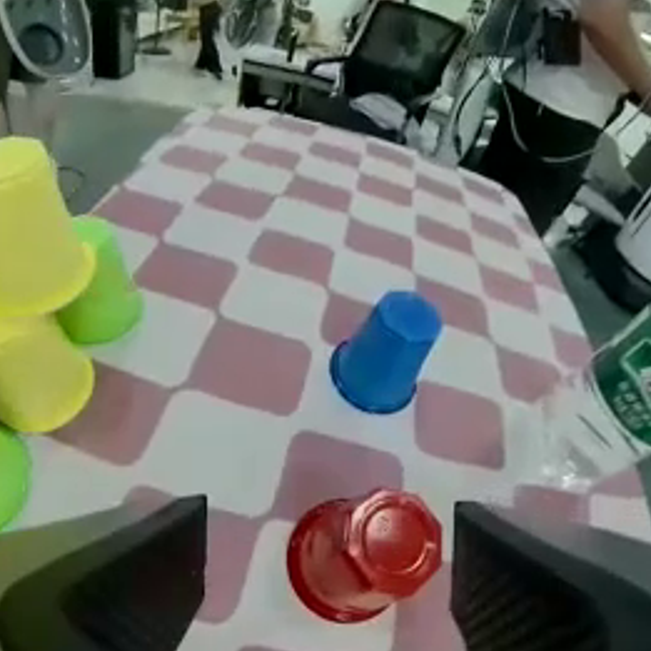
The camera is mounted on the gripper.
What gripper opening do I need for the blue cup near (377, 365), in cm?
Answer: ~5.2 centimetres
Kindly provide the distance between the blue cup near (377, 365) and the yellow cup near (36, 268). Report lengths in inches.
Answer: ~8.1 inches
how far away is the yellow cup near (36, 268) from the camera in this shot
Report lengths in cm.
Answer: ~16.2 centimetres
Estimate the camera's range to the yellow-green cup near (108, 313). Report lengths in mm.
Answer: ~248 millimetres
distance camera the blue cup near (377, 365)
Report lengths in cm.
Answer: ~24.4 centimetres
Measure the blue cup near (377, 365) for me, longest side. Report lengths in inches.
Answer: ~3.5 inches
